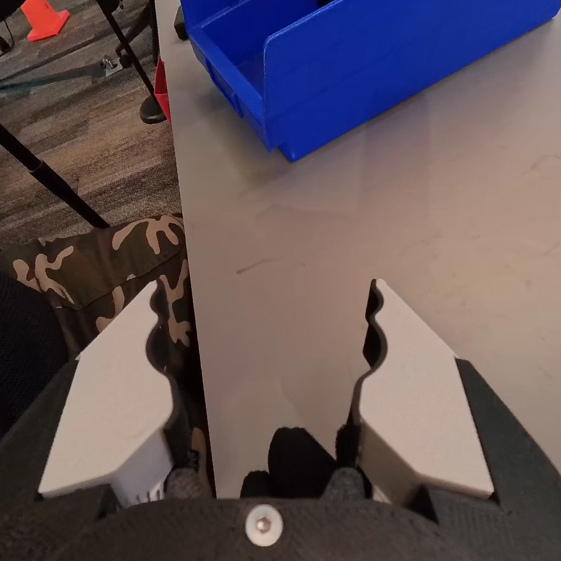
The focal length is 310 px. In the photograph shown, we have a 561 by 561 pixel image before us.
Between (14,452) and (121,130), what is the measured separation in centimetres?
204.7

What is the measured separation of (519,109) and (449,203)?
106 mm

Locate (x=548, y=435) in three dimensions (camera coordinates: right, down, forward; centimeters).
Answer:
(13.5, 7.9, 15.8)

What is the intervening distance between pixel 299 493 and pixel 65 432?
5.60 inches

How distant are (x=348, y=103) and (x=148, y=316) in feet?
0.820

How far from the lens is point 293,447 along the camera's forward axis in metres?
0.176

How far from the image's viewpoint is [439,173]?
254mm

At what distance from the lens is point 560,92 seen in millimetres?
267

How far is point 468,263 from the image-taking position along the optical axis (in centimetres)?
21.3

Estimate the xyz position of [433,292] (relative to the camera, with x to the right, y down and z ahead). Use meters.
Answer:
(0.099, 0.010, 0.209)

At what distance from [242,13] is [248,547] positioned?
454 mm

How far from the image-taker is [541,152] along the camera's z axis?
0.799ft

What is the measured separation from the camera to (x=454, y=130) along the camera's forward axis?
0.896 feet

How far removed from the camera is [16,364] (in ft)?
0.656

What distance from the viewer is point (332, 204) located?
26.4cm

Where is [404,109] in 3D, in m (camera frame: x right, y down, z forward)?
(0.109, -0.148, 0.299)

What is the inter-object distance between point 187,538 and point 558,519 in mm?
62

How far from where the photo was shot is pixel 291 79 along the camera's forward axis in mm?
231
